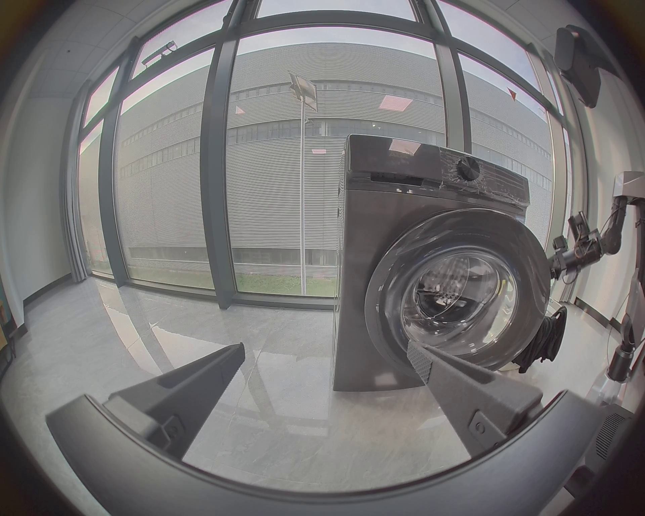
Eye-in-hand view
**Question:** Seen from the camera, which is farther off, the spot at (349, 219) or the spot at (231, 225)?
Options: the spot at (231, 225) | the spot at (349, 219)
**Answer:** the spot at (231, 225)

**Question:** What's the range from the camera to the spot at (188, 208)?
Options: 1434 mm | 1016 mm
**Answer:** 1016 mm

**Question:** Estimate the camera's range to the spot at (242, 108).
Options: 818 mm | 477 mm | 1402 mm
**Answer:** 818 mm

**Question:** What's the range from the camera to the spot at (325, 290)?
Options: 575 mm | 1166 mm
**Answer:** 1166 mm

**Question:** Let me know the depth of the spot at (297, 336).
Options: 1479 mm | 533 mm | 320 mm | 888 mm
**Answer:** 888 mm

